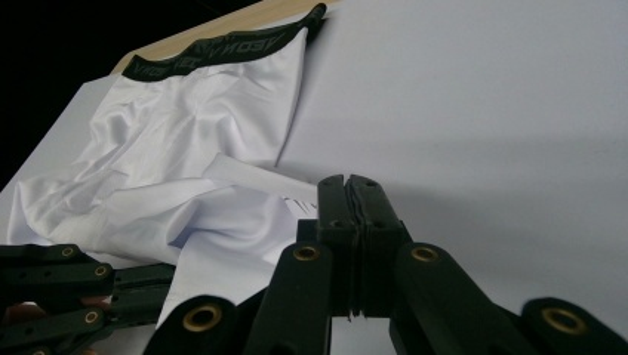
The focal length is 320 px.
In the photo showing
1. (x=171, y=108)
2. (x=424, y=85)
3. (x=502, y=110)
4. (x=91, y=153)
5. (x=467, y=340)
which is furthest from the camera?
(x=91, y=153)

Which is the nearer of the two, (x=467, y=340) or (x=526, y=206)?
(x=467, y=340)

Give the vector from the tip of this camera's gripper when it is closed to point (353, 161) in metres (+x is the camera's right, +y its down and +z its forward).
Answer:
(0.014, -0.015, 0.070)

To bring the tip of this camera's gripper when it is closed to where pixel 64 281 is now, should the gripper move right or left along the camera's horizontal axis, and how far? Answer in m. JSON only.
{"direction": "left", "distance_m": 0.137}

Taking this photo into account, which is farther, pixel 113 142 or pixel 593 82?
pixel 113 142

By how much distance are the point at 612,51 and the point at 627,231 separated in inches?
3.27

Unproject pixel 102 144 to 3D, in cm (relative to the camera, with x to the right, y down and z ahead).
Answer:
(-25.7, -4.0, 39.1)

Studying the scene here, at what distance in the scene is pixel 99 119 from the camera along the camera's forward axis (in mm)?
418

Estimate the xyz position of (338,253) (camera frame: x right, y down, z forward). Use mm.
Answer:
(6, 18, 76)

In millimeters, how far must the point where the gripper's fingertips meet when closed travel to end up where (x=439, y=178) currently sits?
63

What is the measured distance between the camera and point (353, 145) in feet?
0.617

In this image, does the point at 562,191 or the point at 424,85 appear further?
the point at 424,85

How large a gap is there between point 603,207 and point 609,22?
0.303 ft

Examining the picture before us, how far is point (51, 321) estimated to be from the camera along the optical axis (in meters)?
0.151

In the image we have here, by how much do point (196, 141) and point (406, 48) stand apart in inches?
7.46

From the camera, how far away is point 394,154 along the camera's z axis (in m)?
0.170

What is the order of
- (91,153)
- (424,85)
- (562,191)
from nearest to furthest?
(562,191) → (424,85) → (91,153)

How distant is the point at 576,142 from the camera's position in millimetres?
127

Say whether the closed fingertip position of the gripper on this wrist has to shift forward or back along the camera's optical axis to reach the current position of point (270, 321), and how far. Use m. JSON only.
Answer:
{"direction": "back", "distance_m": 0.061}

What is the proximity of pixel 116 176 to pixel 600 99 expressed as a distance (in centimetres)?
36.8

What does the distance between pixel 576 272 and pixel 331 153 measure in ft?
0.414

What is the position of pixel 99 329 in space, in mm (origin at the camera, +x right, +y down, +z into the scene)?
(-104, 74, 155)

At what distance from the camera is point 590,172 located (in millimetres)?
120

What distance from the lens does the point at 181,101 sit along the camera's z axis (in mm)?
328

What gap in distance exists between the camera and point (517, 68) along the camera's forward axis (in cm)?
15.8

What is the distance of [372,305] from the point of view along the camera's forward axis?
0.248 feet

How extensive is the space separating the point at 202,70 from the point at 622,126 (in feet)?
1.046
